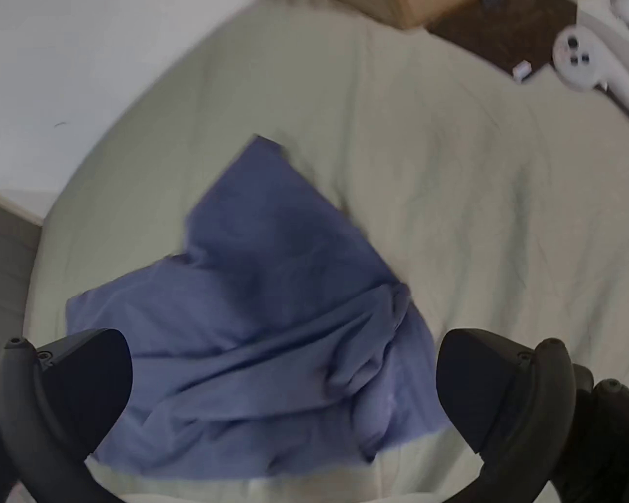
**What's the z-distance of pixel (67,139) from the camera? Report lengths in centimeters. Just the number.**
69.4

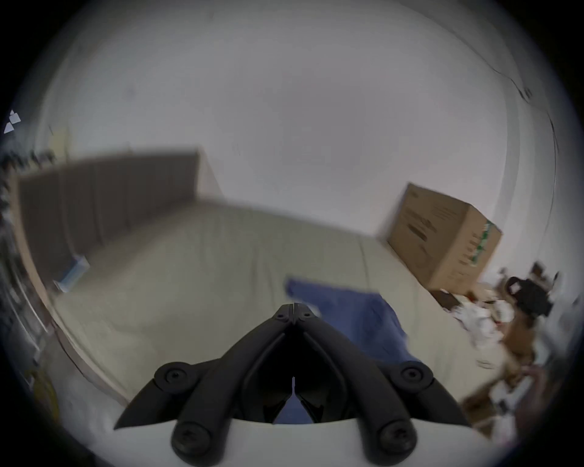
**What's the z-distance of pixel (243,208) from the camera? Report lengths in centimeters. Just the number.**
107.5

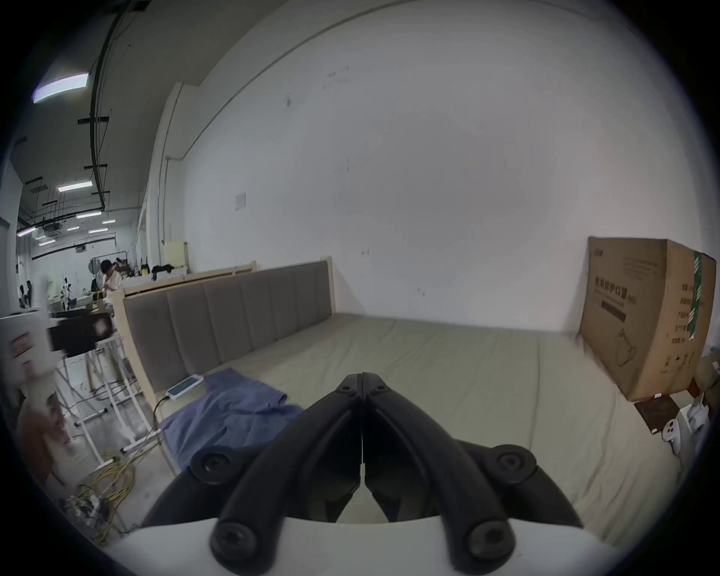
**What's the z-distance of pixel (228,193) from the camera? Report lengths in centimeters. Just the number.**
194.3

